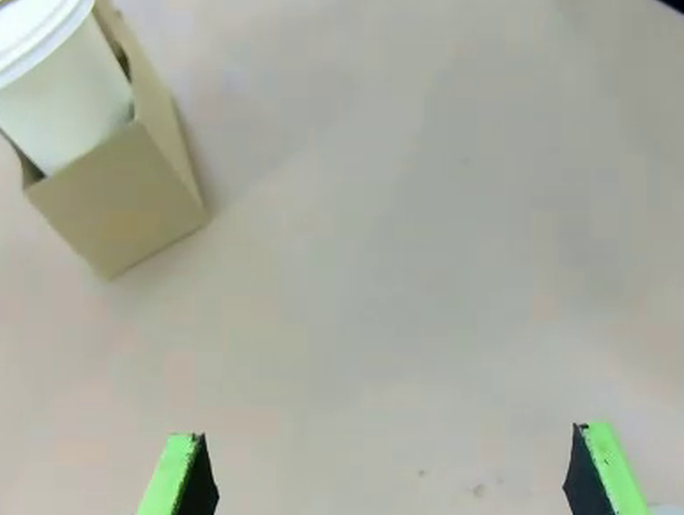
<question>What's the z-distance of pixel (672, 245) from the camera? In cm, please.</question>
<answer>29.6 centimeters</answer>
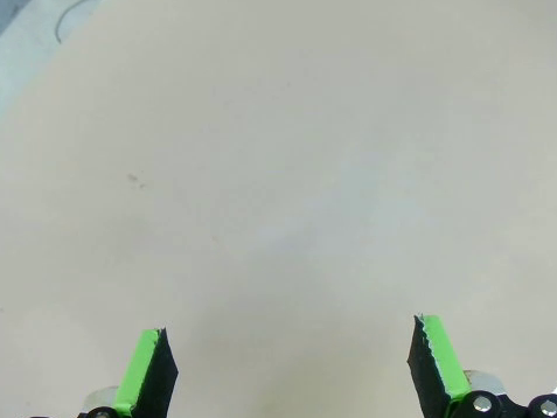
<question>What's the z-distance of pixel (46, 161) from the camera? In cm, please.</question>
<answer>37.0 centimeters</answer>
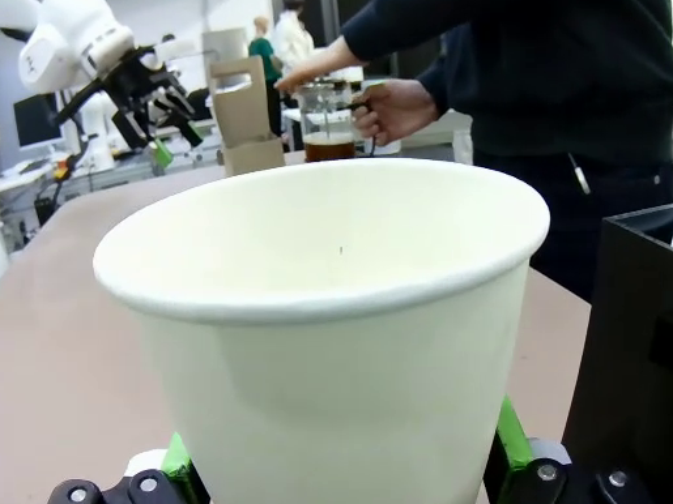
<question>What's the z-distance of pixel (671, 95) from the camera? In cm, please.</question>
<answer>41.4 centimeters</answer>
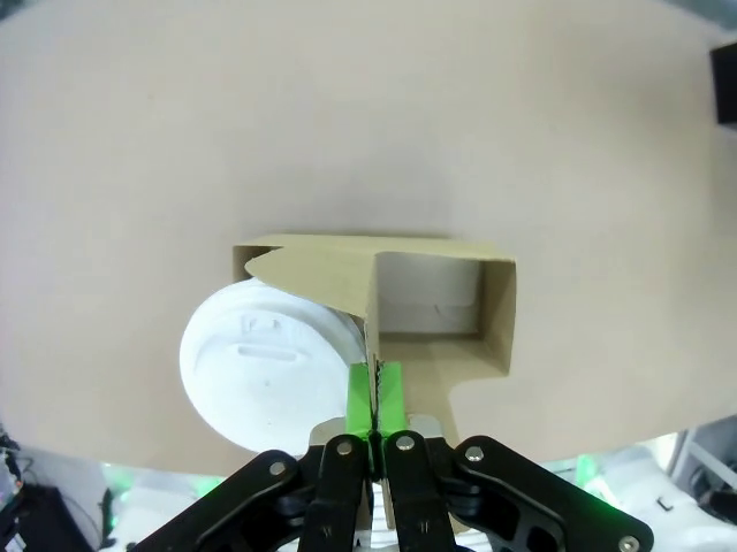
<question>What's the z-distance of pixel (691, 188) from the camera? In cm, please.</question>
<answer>40.1 centimeters</answer>
